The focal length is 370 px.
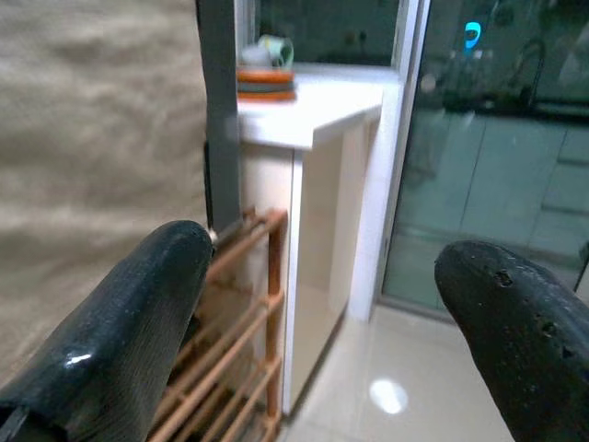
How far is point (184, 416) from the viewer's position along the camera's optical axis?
1.682 ft

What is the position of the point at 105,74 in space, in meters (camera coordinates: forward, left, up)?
(0.323, 0.165, 0.125)

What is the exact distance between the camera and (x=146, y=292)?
6.7 centimetres

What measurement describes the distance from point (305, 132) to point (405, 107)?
22.53 inches

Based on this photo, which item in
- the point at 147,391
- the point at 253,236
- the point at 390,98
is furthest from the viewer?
the point at 390,98

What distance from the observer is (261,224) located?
0.679 meters

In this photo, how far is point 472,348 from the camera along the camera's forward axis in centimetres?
8.7

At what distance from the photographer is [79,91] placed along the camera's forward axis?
0.999 ft

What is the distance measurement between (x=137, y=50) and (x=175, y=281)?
343 millimetres

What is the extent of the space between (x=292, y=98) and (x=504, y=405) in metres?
1.008

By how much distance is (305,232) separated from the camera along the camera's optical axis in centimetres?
76.6

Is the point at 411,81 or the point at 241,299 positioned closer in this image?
the point at 241,299

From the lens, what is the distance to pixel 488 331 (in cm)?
8.0

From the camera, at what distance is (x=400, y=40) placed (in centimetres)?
106.2

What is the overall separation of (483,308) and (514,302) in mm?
10

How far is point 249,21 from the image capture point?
1185 millimetres

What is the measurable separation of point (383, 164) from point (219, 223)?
0.666 metres

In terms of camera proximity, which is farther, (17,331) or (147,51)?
(147,51)

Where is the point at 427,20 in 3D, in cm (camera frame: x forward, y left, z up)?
(106.7, -37.9, 56.6)

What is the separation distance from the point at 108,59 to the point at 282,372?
2.482 ft

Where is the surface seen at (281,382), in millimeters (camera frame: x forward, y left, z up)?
(886, 34, -391)

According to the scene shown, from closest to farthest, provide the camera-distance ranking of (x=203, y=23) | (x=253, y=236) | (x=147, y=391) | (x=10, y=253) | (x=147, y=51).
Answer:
(x=147, y=391) → (x=10, y=253) → (x=147, y=51) → (x=203, y=23) → (x=253, y=236)

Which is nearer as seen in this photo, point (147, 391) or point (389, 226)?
point (147, 391)
